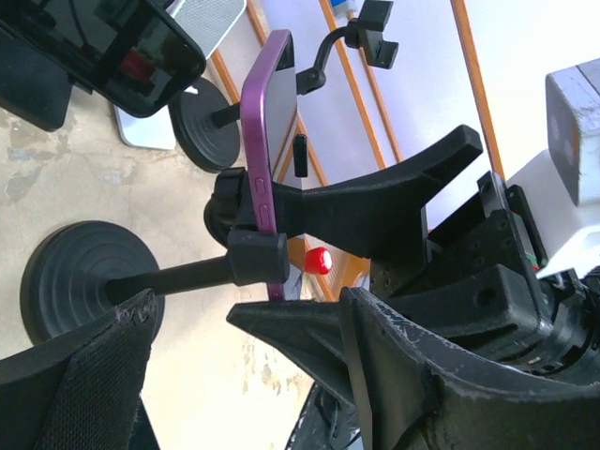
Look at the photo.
How far from the camera would you say the stand at (75, 281) is? A rough figure will do.
10 inches
From the camera's point of view, which is nearer: pixel (379, 198) or the phone at (262, 141)?
the phone at (262, 141)
closer to camera: pixel (578, 308) or pixel (81, 225)?
pixel (578, 308)
Can you tell me whether pixel (14, 250) or pixel (284, 37) is closer to the camera?
pixel (284, 37)
Could you estimate how far pixel (127, 178) is from the camera? A rough figure will do.
13 inches
Tell me the distance from the camera to pixel (47, 216). A rough figure will do.
11 inches
